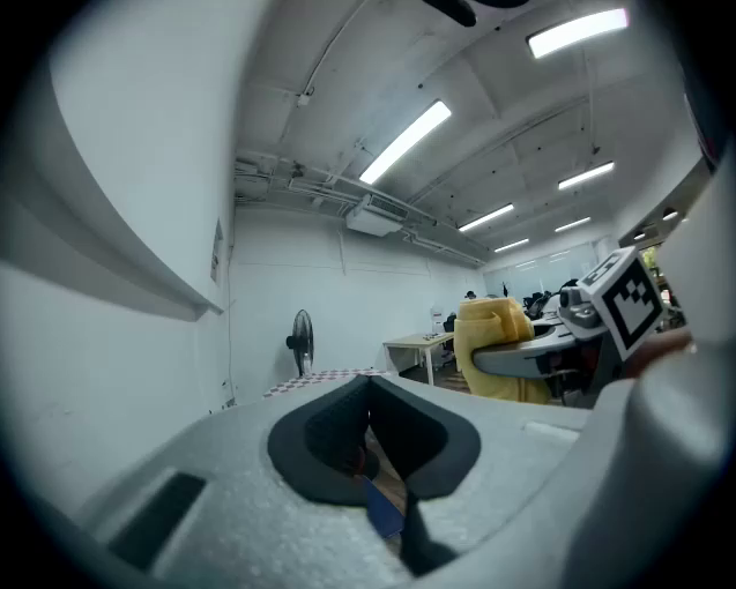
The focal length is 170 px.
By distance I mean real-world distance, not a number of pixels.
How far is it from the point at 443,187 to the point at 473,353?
389.0cm

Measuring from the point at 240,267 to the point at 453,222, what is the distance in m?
4.886

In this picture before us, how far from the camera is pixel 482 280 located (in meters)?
6.169

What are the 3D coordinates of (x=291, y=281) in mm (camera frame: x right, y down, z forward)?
(-1123, -193, 2437)

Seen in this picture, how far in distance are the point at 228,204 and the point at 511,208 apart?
14.557 feet

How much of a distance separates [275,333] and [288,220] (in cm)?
177.1

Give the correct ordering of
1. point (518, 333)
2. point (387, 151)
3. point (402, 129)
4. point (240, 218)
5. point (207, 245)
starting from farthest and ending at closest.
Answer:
point (240, 218)
point (387, 151)
point (402, 129)
point (207, 245)
point (518, 333)

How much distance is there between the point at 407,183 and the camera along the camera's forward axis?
2.802 meters

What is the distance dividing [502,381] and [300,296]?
2.591 m

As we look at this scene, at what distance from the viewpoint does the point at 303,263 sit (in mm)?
2588

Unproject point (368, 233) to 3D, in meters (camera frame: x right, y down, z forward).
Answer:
(0.001, -1.254, 3.464)

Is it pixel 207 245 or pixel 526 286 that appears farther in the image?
pixel 526 286

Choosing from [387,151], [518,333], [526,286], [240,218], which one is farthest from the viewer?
[526,286]

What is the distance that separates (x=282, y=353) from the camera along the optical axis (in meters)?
2.155

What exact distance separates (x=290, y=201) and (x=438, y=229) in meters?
3.595

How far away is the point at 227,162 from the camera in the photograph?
3.379 ft

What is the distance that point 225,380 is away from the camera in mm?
1559

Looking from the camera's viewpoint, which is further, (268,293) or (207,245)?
(268,293)

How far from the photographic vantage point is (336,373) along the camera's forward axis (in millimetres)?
1564

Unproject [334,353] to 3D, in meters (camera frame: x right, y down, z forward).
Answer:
(-0.511, 0.914, 2.569)

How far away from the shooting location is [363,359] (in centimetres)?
283.5

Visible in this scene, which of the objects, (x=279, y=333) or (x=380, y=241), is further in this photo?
(x=380, y=241)

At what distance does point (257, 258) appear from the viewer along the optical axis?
7.197 ft
